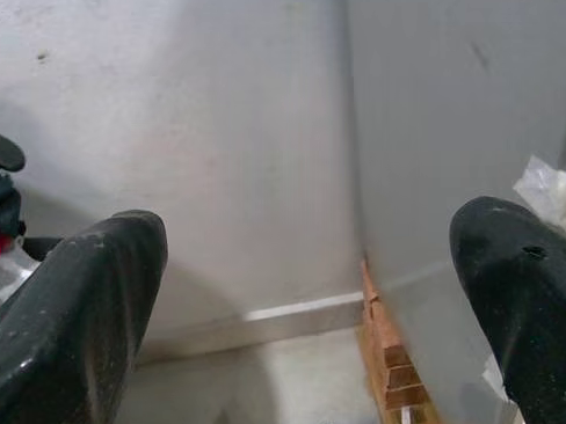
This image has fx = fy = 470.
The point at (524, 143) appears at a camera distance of 27.5 cm.
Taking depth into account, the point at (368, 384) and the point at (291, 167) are 44.0 cm apart.
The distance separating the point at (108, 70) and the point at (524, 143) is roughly 55.5 cm.
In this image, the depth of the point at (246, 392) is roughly 91.5 cm.
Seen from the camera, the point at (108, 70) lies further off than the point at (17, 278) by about 11.2 cm.
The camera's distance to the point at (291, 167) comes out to 77.6 cm.
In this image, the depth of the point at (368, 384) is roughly 89.2 cm.
